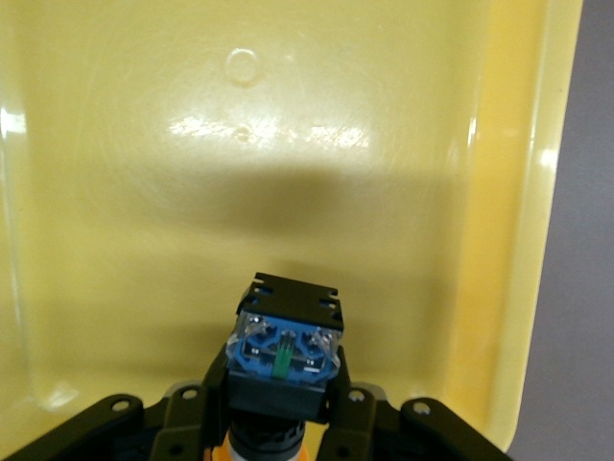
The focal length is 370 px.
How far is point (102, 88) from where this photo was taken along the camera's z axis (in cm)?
16.4

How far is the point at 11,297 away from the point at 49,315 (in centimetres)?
1.8

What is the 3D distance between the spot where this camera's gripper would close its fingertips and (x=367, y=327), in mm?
50

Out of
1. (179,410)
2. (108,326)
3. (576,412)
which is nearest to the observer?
(179,410)

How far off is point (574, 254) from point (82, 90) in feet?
0.82

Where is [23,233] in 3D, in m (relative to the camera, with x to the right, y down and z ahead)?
(-0.135, 0.001, 0.174)

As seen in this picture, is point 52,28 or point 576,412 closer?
point 52,28

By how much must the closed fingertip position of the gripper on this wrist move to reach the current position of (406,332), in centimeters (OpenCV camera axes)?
(6.1, -0.7, 2.9)

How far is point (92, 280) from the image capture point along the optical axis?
0.18 metres

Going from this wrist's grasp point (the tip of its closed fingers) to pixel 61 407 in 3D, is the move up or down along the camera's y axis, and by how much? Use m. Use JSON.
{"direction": "down", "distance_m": 0.031}

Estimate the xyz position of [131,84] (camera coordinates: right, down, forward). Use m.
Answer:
(-0.079, -0.066, 0.165)

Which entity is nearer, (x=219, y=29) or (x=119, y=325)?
(x=219, y=29)

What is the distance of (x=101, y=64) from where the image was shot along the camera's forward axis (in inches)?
6.40

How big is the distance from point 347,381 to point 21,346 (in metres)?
0.17

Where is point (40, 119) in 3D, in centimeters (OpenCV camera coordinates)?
(-12.1, -5.1, 16.5)

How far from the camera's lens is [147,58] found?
0.535 feet

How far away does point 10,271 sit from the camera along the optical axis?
0.571 feet

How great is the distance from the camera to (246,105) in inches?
6.64

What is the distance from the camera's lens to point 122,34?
0.16m

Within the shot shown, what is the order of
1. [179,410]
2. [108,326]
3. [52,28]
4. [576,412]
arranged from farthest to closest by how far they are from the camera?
[576,412], [108,326], [52,28], [179,410]

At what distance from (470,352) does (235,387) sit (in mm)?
124

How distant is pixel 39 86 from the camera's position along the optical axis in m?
0.16

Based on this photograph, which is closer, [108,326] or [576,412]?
[108,326]

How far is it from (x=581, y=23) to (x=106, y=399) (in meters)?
0.24

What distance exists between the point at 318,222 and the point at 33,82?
0.464 ft

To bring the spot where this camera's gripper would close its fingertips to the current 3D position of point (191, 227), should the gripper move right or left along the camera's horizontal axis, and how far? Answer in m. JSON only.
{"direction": "left", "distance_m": 0.046}

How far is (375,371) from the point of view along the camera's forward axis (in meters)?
0.20
